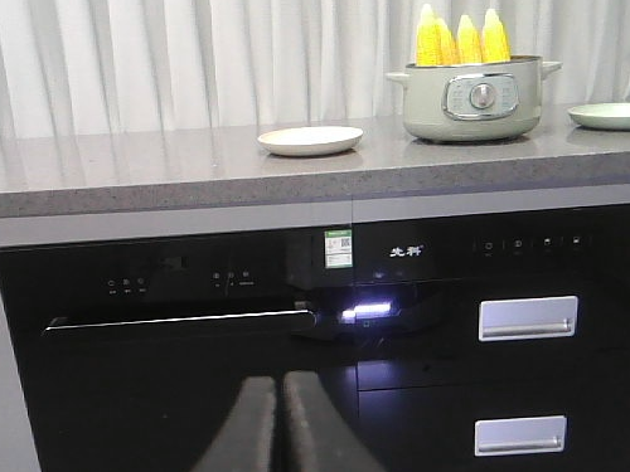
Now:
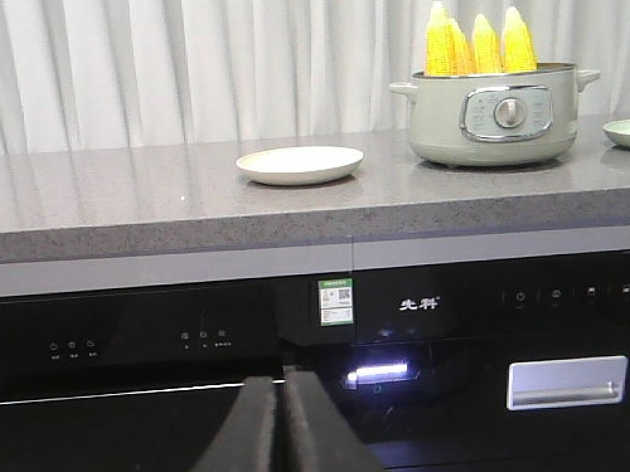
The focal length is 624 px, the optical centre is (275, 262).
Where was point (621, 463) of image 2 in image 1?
[576, 389]
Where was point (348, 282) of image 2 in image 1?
[348, 233]
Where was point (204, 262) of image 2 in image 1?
[232, 215]
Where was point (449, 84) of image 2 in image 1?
[434, 73]
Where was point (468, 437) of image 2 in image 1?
[447, 364]
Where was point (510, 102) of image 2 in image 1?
[483, 87]
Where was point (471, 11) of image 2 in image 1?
[460, 13]
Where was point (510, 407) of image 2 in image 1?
[481, 338]
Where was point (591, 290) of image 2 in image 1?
[547, 240]
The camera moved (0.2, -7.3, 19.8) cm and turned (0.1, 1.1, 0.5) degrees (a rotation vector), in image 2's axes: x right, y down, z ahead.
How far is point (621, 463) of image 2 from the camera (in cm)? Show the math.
Match in image 1: (576, 389)
Lens distortion: small
With the camera's turn undone = (576, 389) rotated by (-0.1, -1.1, -0.5) degrees = (563, 386)
Disparity in y = 386 - 463 = -77 px
Pixels from centre = 386 - 262 = 124 px
Depth = (focal length * move down - pixels from centre * move ahead) / disparity = (624 * (-7.3) - 124 * 19.8) / (-77) = (-4555.2 - 2455.2) / (-77) = -7010.4 / (-77) = 91.0 cm
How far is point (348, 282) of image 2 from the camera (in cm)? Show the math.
Match in image 1: (348, 233)
Lens distortion: small
With the camera's turn undone = (348, 233) rotated by (-0.1, -1.1, -0.5) degrees = (336, 234)
Disparity in y = 234 - 282 = -48 px
Pixels from centre = 234 - 262 = -28 px
Depth = (focal length * move down - pixels from centre * move ahead) / disparity = (624 * (-7.3) - (-28) * 19.8) / (-48) = (-4555.2 - (-554.4)) / (-48) = -4000.8 / (-48) = 83.4 cm
